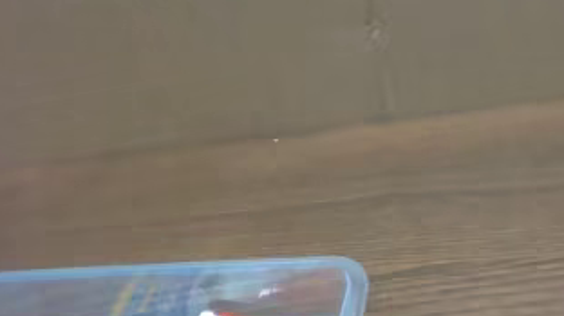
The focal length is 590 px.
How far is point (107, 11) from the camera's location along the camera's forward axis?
672 millimetres

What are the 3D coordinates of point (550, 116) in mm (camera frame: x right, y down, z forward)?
(267, -41, 553)

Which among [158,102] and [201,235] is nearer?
[201,235]

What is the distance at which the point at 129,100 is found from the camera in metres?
0.716

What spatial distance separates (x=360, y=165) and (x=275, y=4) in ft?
0.637

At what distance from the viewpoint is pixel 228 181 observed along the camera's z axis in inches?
24.09

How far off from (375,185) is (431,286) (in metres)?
0.153

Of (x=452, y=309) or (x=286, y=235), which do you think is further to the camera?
(x=286, y=235)

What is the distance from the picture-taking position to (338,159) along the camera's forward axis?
589 mm

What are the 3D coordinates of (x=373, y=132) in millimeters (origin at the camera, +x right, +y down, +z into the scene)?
(100, -27, 626)

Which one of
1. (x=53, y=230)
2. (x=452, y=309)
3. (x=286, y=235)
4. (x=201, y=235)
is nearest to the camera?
(x=452, y=309)

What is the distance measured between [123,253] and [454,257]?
11.37 inches

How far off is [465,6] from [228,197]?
30.0 centimetres

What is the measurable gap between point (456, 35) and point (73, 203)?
0.442 m

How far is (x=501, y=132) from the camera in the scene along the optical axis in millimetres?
549

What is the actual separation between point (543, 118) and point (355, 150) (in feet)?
0.625

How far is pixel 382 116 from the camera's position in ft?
2.095

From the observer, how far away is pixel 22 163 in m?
0.801

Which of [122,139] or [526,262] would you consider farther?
[122,139]

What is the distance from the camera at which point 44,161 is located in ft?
2.594

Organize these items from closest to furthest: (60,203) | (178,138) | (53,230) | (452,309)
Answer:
1. (452,309)
2. (53,230)
3. (60,203)
4. (178,138)

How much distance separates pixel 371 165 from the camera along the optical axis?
55.8 centimetres

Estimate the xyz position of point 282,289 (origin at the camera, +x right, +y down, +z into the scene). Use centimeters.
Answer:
(0.2, 6.3, 28.3)
